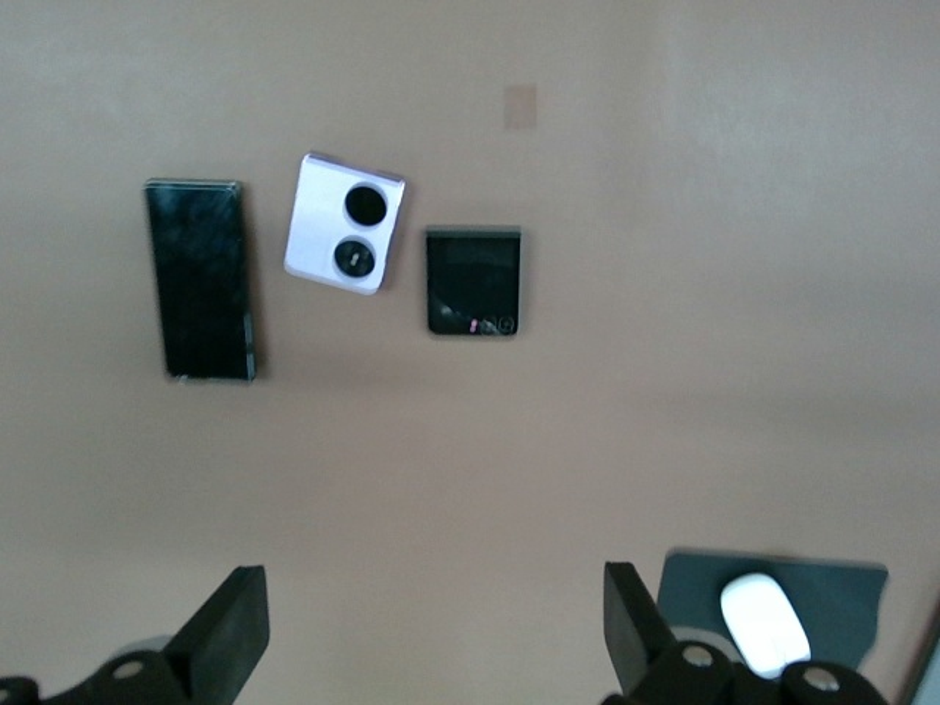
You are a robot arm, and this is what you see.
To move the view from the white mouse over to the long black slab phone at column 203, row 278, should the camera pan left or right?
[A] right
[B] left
[B]
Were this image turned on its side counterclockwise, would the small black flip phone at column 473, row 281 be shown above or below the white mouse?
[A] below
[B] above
[A]
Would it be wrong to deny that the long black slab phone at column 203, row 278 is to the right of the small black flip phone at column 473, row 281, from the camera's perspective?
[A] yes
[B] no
[B]
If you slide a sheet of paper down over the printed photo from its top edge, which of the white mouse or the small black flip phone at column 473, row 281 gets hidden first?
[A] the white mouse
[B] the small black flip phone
[B]
